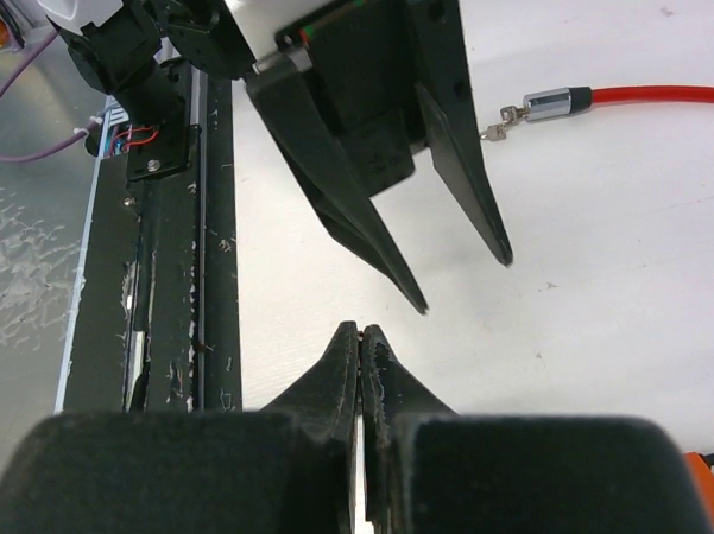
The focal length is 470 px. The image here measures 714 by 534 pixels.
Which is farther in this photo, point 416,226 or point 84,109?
point 84,109

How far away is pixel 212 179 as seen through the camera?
514 mm

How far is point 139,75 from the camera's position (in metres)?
0.500

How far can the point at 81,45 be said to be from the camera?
44.4 cm

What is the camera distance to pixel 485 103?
18.97 inches

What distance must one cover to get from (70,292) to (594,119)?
1.777 ft

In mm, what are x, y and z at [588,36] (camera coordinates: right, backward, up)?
(251, -500, 250)

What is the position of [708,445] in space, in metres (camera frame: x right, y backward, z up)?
(0.232, -0.297, -0.118)

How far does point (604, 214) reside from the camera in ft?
1.293

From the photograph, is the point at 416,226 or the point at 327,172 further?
the point at 416,226

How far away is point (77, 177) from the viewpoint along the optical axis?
0.548m

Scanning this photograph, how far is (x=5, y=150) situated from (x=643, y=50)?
763 mm

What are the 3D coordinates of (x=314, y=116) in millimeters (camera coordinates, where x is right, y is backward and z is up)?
(-17, -189, 61)

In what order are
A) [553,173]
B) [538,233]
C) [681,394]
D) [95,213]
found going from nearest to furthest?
1. [681,394]
2. [538,233]
3. [553,173]
4. [95,213]

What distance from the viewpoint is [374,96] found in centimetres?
21.3

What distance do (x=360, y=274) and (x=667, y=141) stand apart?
0.997 ft

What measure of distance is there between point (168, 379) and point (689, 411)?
401mm

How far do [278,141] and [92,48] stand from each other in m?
0.362

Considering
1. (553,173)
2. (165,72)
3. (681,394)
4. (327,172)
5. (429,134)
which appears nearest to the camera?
(327,172)

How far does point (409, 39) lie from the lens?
196mm

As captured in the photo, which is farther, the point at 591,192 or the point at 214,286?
the point at 214,286

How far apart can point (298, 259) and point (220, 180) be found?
14.9cm

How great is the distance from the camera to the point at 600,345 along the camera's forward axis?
342 mm
